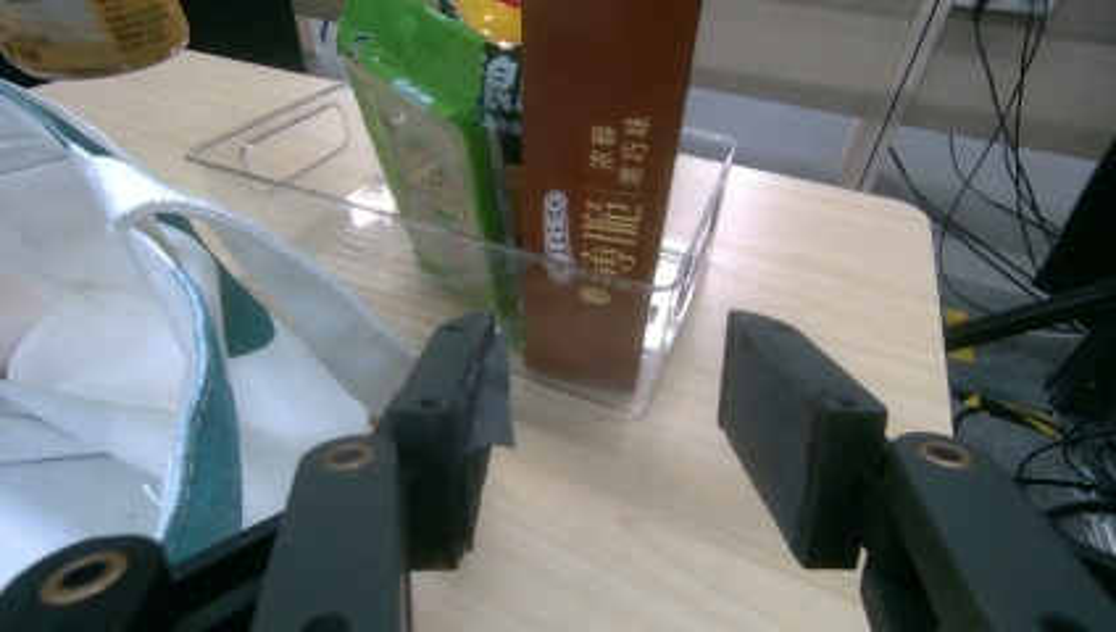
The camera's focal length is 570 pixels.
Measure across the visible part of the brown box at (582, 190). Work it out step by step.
Real span ≈ 5.2 cm
Opposite edges: (524, 187), (666, 195)
Span in the image = √((666 - 524)² + (195 - 187)²) = 142 px
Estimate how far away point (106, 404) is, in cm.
24.9
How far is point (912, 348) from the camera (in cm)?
31.0
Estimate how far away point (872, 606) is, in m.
0.069
